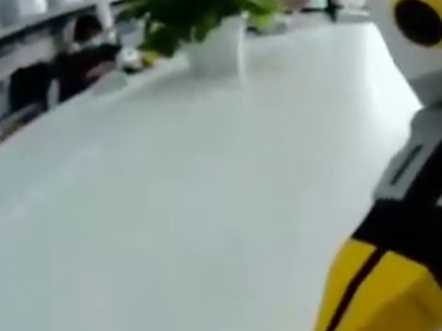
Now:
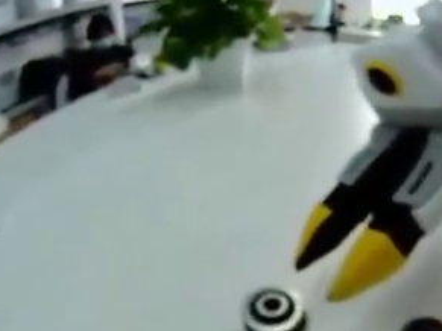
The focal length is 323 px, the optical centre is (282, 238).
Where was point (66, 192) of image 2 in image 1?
[33, 209]
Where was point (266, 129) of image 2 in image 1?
[267, 114]
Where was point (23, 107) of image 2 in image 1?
[14, 116]
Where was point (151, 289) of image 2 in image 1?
out of view
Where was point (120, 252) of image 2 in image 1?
[83, 292]
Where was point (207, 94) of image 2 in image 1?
[199, 84]
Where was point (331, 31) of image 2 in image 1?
[330, 12]
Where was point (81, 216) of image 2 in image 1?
[44, 241]
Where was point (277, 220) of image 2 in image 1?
[288, 235]
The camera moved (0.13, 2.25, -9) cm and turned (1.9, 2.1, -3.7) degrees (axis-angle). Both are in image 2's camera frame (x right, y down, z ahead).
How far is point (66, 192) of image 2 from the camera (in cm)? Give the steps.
In image 1: (33, 209)
Lens distortion: too large to triangulate
Estimated depth ≈ 38.6 cm
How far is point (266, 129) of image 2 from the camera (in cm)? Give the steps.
In image 1: (267, 114)
Lens distortion: too large to triangulate
Estimated depth ≈ 50.8 cm
